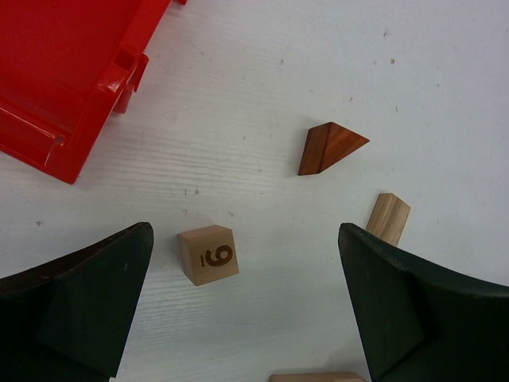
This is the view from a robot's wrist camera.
(1) How much do the fingers need to go left or right to get in line with the numbered cube seen at (208, 255) (cm)? Roughly is fine. Count right as positive.
Solution: -2
(2) fingertips to the red bin seen at (71, 79) under 7 centimetres?
Solution: No.
(3) Need depth of the numbered cube seen at (208, 255) from the camera. Report lengths in cm. Roughly is fine.
Solution: 19
(4) how far forward along the gripper's axis is the narrow tan block seen at (389, 217) relative to the finger tips
Report lengths in cm. Roughly is fine.
Solution: 9
(5) If I'm looking through this camera, how far away is the reddish-brown wedge seen at (328, 148) (cm)? Roughly is fine.
Solution: 23
